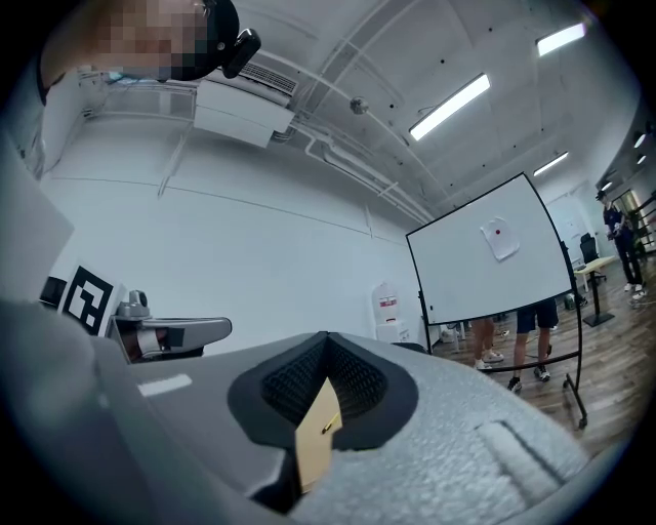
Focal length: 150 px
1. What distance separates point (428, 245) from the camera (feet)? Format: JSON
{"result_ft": 4.0}
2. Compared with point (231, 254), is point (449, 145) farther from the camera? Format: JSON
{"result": true}
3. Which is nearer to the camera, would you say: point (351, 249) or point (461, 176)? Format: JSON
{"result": "point (351, 249)"}
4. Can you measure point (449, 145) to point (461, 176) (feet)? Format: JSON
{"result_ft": 3.8}
